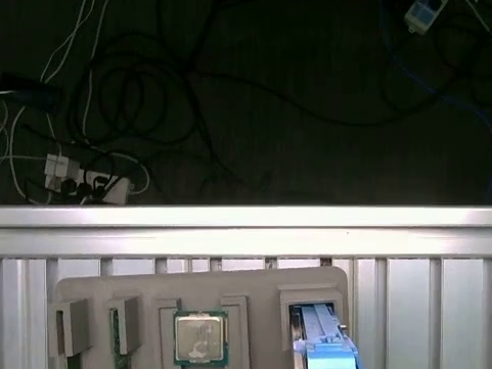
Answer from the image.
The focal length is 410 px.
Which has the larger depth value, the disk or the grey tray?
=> The grey tray
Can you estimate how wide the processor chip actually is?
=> 3.5 centimeters
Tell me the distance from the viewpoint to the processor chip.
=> 27.1 centimeters
